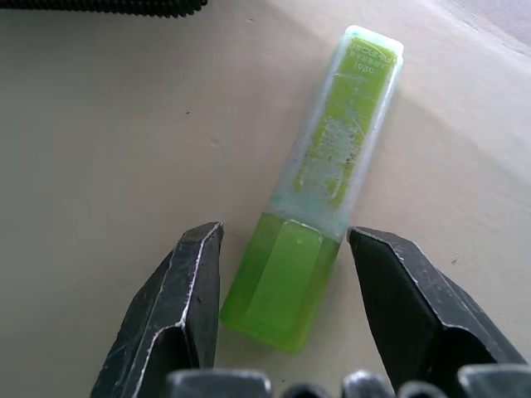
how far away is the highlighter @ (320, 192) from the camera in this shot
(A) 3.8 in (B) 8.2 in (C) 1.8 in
A

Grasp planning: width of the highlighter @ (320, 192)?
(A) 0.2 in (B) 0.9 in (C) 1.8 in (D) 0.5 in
B

